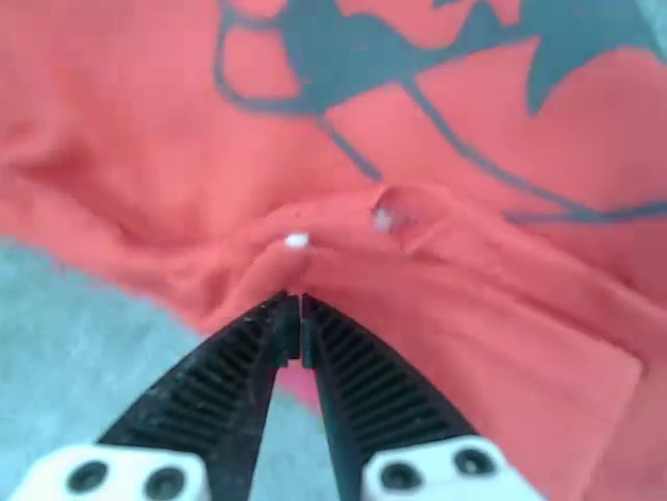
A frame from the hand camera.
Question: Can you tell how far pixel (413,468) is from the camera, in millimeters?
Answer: Maybe 76 millimeters.

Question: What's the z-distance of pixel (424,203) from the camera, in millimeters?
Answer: About 122 millimeters.

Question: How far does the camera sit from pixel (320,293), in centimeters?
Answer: Approximately 13.6 centimeters.

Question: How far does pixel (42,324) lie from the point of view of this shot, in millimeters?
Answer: Depth: 150 millimeters.

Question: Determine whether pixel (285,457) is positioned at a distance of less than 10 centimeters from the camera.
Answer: no

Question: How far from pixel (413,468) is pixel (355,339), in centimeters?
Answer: About 4.0 centimeters, straight-line.

